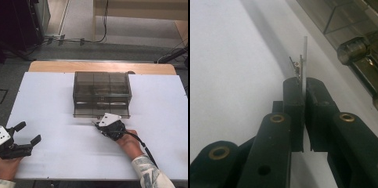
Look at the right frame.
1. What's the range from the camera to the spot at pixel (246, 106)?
0.106 m
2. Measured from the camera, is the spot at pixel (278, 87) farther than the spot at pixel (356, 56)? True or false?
True
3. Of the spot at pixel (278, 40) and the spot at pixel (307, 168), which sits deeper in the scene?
The spot at pixel (278, 40)
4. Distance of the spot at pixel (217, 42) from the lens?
0.123 m
